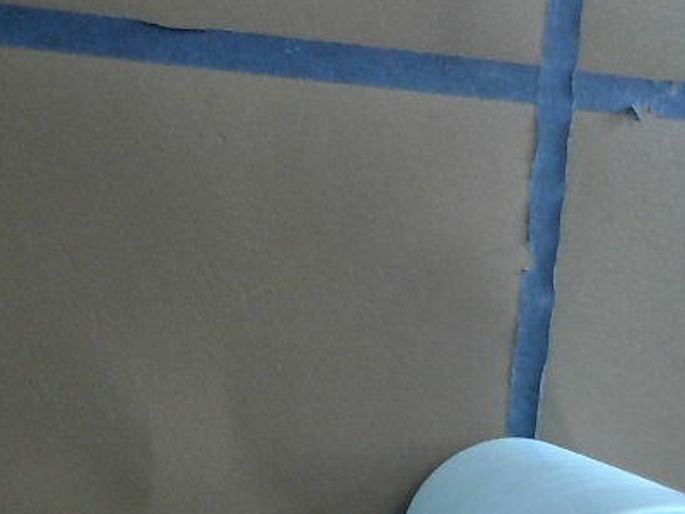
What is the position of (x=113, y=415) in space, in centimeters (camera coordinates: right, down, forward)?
(-5.6, 3.9, 19.6)

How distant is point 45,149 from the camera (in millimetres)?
192

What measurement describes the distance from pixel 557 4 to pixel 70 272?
0.453 ft

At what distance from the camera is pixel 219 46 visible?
194mm

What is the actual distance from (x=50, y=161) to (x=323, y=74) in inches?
2.69

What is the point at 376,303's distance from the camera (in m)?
0.201

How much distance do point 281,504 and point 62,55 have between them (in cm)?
12.1

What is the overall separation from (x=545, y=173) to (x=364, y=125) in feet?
0.159

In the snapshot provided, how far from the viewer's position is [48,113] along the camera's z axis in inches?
7.54

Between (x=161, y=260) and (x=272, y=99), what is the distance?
48 millimetres

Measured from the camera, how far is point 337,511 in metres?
0.202

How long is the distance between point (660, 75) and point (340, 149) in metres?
0.086

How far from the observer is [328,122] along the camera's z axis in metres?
0.197

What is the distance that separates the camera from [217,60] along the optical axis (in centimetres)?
19.5

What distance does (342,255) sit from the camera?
19.9 cm

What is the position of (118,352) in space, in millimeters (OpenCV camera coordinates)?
(-54, 23, 195)

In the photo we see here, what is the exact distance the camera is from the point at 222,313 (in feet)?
0.647

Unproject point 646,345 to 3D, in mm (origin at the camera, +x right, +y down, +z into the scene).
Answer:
(81, 24, 208)
